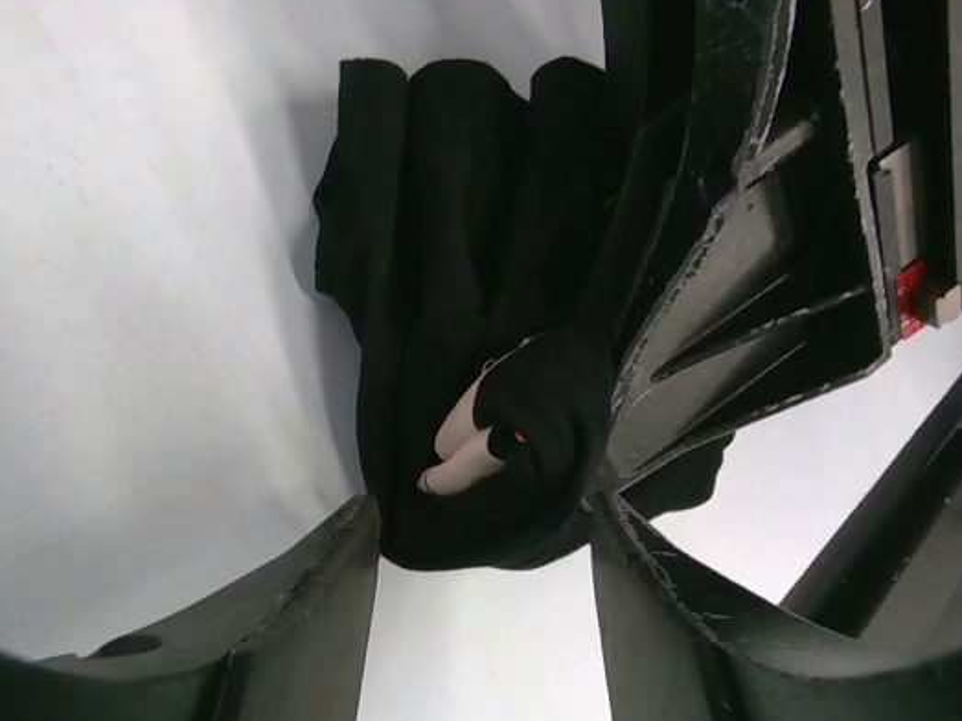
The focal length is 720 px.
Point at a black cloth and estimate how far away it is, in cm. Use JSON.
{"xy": [462, 199], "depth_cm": 17.5}
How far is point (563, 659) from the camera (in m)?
0.20
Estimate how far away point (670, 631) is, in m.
0.08
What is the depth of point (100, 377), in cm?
14.1
